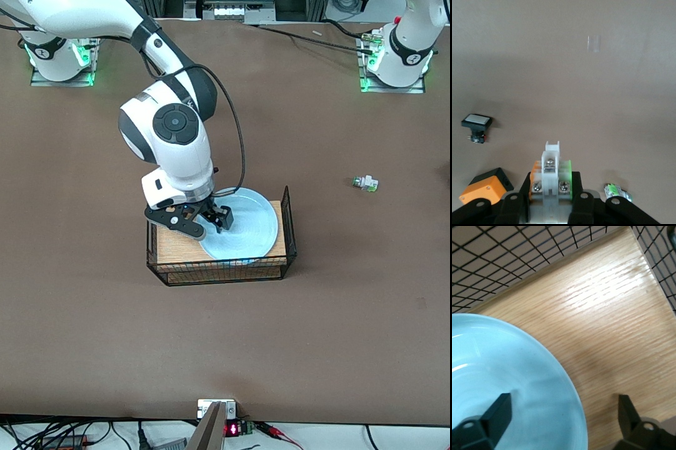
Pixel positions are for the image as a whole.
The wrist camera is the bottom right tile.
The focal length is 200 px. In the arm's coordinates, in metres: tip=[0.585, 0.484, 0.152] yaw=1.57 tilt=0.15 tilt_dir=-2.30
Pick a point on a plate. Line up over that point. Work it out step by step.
Plate: at (492, 373)
Spot straight below the gripper: (566, 400)
Offset right in the image ≈ -0.058 m
Offset up in the image ≈ 0.024 m
Image right, in the arm's axes = (cos(yaw), sin(yaw)) = (cos(1.57), sin(1.57)) = (0.001, 1.000)
Image up, in the arm's axes = (-sin(yaw), cos(yaw)) = (-1.000, 0.001)
Move = offset right · image right + offset up · image up = -0.058 · (0.001, 1.000) + 0.024 · (-1.000, 0.001) = (-0.024, -0.058) m
Target = tip + move = (0.585, 0.484) + (-0.024, -0.058) = (0.561, 0.426) m
Length of the move = √((-0.024)² + (-0.058)²) = 0.063 m
Lined up already (within 0.02 m)? 0.063 ≥ 0.02, so no
